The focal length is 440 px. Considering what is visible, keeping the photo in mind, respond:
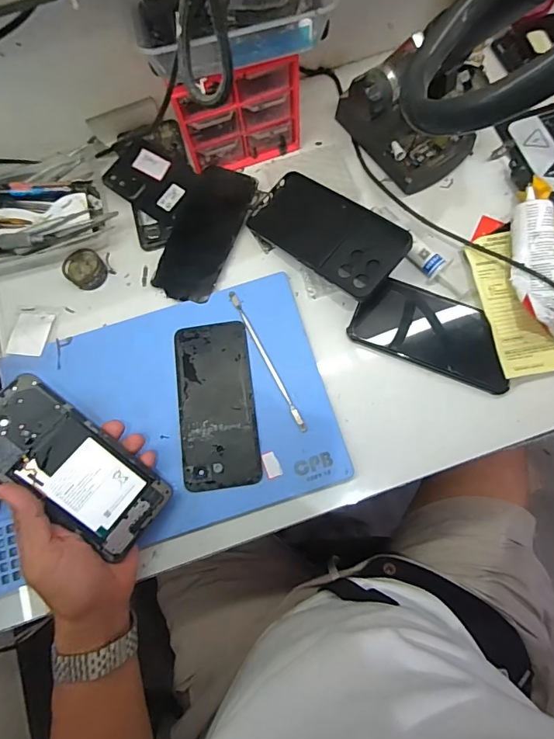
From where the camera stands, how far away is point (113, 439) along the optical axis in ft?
1.266

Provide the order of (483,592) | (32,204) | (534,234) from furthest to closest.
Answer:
(483,592)
(32,204)
(534,234)

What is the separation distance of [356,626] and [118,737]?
0.210 meters

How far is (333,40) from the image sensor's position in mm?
527

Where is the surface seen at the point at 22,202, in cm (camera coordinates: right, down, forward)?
(-27.0, -17.9, 46.8)

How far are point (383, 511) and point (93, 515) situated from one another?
83.4 centimetres

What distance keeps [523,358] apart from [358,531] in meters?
0.768

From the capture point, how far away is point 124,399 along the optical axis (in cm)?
43.8

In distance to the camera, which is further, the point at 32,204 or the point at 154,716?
the point at 154,716

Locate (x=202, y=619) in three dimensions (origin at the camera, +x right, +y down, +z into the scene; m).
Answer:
(-0.091, 0.306, 0.549)

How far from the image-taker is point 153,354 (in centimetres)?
44.6

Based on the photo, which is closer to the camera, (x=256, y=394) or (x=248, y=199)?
(x=256, y=394)

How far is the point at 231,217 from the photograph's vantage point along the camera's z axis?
0.475 meters

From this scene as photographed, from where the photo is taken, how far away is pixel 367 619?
0.405m

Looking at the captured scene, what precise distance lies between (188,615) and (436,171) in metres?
0.601

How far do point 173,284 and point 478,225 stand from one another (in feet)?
1.101

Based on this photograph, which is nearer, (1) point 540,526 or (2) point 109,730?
(2) point 109,730

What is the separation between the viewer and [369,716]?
31.2cm

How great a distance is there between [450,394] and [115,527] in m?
0.326

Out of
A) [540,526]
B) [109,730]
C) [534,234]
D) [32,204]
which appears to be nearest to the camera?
[109,730]

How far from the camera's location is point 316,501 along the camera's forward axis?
414 mm

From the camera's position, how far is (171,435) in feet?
1.402

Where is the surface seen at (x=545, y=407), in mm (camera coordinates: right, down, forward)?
(261, 36, 422)
